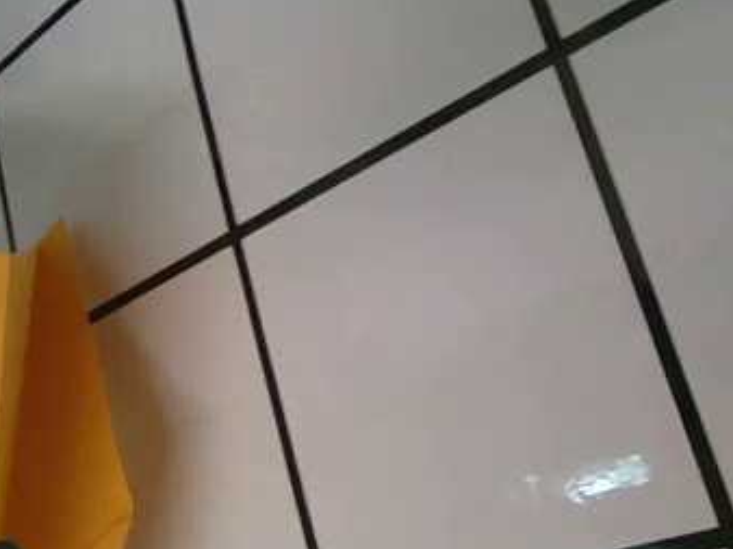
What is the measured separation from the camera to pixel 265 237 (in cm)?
22.5

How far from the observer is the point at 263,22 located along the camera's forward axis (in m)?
0.228

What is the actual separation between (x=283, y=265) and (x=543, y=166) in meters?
0.075

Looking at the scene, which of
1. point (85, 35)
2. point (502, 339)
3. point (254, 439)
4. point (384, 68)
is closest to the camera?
point (502, 339)

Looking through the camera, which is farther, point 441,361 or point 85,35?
point 85,35

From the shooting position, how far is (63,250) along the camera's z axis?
26.6 centimetres

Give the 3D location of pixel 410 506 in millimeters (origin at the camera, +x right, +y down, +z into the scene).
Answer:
(10, 52, 194)

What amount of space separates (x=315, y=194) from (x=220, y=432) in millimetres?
70

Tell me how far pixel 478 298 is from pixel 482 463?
0.116ft

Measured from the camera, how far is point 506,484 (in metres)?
0.179

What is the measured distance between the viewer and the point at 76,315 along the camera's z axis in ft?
0.842

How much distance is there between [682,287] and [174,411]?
0.478 ft

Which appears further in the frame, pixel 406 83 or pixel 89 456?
pixel 89 456

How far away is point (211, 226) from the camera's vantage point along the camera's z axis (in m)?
0.237

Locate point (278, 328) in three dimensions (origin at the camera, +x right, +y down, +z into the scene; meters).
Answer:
(-0.022, 0.014, 0.221)

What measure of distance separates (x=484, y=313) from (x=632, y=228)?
3.7cm

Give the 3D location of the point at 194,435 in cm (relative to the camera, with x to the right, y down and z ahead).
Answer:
(-4.7, 4.4, 23.8)

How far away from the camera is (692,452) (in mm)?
156

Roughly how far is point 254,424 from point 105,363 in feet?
0.209

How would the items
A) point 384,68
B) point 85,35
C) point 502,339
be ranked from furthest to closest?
point 85,35 > point 384,68 > point 502,339

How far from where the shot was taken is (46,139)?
28.6 centimetres

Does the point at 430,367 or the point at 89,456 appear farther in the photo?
the point at 89,456

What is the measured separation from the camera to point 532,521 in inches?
6.90
